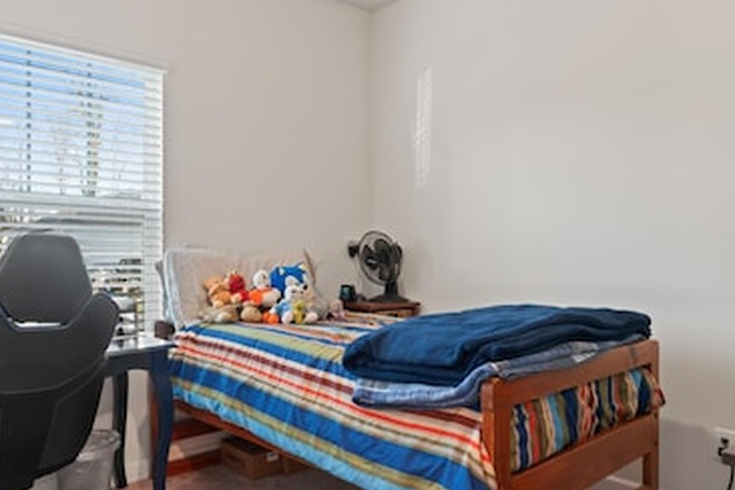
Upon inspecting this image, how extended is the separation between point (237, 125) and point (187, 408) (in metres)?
1.57

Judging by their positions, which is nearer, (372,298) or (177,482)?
(177,482)

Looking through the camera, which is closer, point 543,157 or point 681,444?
point 681,444

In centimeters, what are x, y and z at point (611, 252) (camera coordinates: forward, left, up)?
(273, -111, -3)

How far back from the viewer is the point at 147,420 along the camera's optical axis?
2.97m

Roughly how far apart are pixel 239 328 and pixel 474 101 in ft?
5.92

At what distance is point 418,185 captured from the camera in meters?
3.69

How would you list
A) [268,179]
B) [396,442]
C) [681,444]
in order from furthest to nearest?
[268,179] > [681,444] > [396,442]

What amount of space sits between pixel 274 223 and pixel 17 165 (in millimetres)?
1357

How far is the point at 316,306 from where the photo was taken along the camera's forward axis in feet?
9.95

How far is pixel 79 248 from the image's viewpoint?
8.53 feet

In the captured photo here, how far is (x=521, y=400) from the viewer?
152cm

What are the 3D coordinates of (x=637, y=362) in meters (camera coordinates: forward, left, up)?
(2.03, -0.92, -0.40)

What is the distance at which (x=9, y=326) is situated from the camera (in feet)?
5.75

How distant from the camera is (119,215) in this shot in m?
2.94

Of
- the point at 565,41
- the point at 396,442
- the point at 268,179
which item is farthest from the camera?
the point at 268,179

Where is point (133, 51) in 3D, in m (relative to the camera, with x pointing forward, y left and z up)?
(2.96, 1.16, 0.95)

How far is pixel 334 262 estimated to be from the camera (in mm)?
3818

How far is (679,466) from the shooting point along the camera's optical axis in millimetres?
2489

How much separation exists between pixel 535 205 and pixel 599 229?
0.37 m

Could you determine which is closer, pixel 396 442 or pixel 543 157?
pixel 396 442

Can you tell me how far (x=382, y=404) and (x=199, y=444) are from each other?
176 cm

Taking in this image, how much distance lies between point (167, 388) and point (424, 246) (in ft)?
5.76
